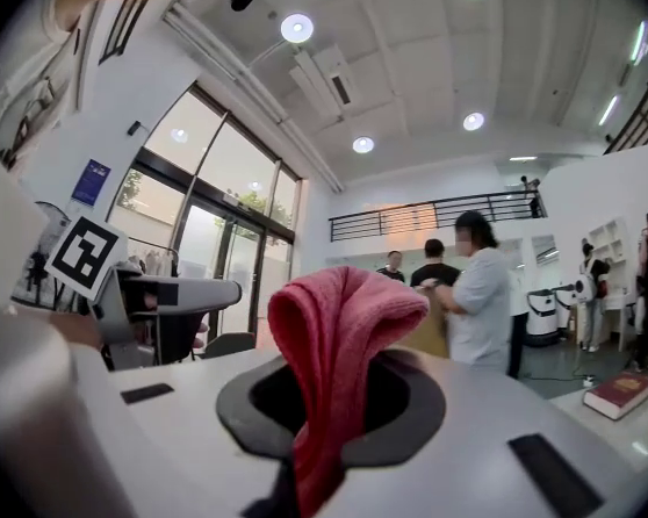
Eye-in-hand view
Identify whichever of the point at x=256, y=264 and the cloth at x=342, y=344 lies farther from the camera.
The point at x=256, y=264.
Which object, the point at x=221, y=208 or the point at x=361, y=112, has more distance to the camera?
The point at x=361, y=112.
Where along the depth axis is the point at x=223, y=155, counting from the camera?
8.7 feet.
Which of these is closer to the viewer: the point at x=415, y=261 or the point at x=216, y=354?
The point at x=216, y=354.
